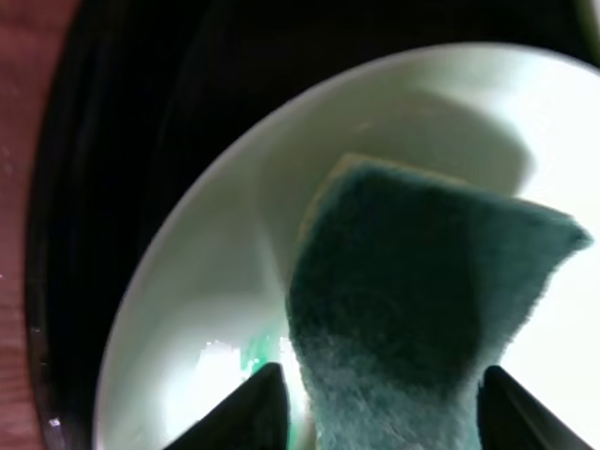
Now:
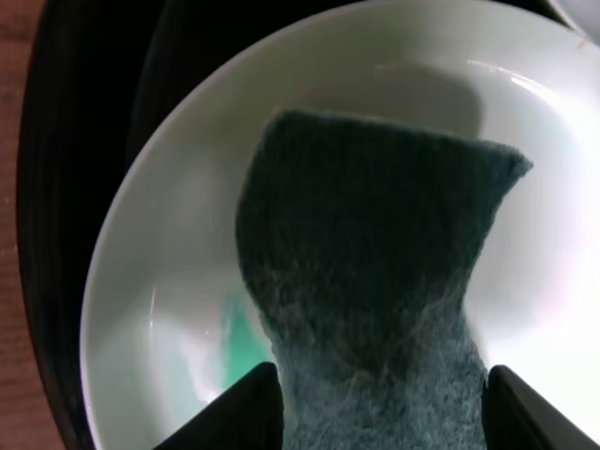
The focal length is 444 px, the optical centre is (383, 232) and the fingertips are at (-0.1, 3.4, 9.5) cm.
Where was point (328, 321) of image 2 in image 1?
[385, 392]
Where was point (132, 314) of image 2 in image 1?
[153, 359]
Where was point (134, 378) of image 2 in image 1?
[146, 434]
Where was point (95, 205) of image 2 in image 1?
[121, 248]
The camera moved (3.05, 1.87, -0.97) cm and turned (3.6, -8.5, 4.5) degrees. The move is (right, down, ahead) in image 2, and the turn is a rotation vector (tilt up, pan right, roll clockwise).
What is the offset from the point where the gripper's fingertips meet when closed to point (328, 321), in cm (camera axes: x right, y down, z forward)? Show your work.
Same point in image 1: (385, 392)
Lens distortion: small
Without the rotation = (385, 392) rotated by (-3.6, 8.5, -4.5) degrees = (467, 424)
Shift in x = 467 − 328 = 139 px
Pixels from centre = 467 − 383 = 84 px
Depth = (focal length × move right − pixels from centre × move ahead) / shift = (444 × 3.05 − 84 × (-0.97)) / 139 = (1354.2 − (-81.48)) / 139 = 1435.68 / 139 = 10.3 cm
Right of the camera = (x − centre x) × depth / focal length = (328 − 383) × 10.3 / 444 = -1.3 cm
Down from the camera = (y − centre y) × depth / focal length = (321 − 232) × 10.3 / 444 = 2.1 cm
From the fingertips = (right, down, depth) − fingertips = (-1.3, 2.1, 10.3) − (-0.1, 3.4, 9.5) = (-1.2, -1.3, 0.8) cm
If I closed now, would that point be between the fingertips? maybe
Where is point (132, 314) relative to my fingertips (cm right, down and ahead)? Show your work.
Same point in image 1: (153, 359)
Lens distortion: small
Without the rotation = (153, 359) rotated by (-3.6, 8.5, -4.5) degrees = (238, 396)
Shift in x = 238 − 132 = 106 px
Pixels from centre = 238 − 383 = -145 px
Depth = (focal length × move right − pixels from centre × move ahead) / shift = (444 × 3.05 − (-145) × (-0.97)) / 106 = (1354.2 − 140.65) / 106 = 1213.55 / 106 = 11.4 cm
Right of the camera = (x − centre x) × depth / focal length = (132 − 383) × 11.4 / 444 = -6.4 cm
Down from the camera = (y − centre y) × depth / focal length = (314 − 232) × 11.4 / 444 = 2.1 cm
From the fingertips = (right, down, depth) − fingertips = (-6.4, 2.1, 11.4) − (-0.1, 3.4, 9.5) = (-6.3, -1.3, 1.9) cm
If I closed now, would that point be between the fingertips? no
